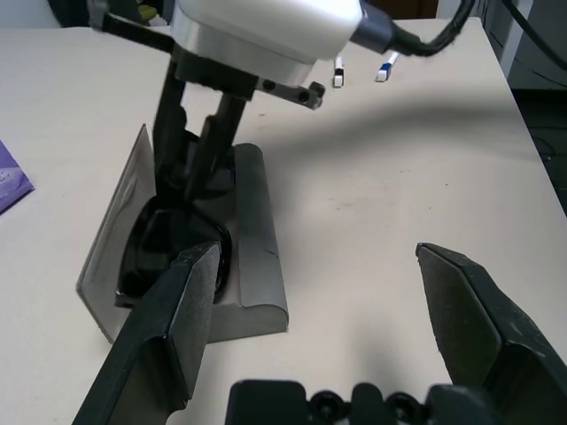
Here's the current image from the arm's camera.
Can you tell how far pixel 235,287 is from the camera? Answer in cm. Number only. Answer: 17.2
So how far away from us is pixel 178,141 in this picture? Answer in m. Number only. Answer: 0.183
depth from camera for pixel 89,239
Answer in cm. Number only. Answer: 24.1
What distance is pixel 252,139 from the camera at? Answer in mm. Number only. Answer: 329
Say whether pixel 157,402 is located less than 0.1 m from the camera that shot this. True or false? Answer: True
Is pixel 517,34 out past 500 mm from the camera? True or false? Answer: True
